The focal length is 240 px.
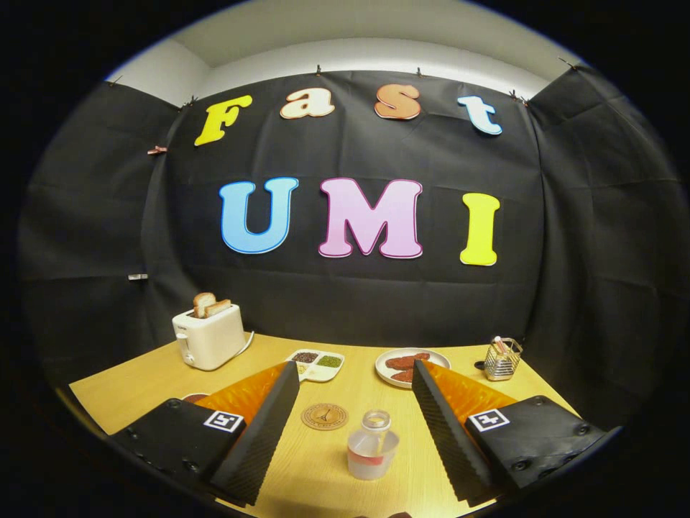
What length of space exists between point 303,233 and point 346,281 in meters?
0.225

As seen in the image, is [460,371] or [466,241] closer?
[460,371]

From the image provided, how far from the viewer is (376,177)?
0.717 meters

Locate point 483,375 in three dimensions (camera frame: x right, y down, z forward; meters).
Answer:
(0.344, 0.336, 0.446)

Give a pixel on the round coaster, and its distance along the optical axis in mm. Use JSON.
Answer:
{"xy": [324, 416], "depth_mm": 334}

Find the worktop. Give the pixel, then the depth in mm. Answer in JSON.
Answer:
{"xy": [354, 392], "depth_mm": 420}

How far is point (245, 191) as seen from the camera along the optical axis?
77.3 cm

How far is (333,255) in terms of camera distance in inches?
29.07

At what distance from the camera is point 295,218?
751mm

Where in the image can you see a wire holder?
(502, 358)

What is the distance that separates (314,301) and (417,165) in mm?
621

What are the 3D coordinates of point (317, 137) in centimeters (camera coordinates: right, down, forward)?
(-10.6, -49.8, 73.7)

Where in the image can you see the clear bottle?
[373,446]

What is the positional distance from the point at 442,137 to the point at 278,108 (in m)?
0.663

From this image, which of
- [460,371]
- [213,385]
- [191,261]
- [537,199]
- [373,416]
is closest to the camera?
[373,416]

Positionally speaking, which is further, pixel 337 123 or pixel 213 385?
pixel 337 123

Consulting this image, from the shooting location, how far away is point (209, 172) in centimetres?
80.3

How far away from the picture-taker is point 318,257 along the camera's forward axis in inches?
29.32

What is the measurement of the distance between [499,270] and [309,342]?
69.5cm

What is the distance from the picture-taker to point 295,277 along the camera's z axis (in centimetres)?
75.8

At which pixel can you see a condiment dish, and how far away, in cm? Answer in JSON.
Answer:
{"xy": [317, 364], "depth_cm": 54.6}

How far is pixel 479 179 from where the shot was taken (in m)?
0.675

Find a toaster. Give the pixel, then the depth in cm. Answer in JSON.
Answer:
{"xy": [208, 334], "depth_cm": 48.8}
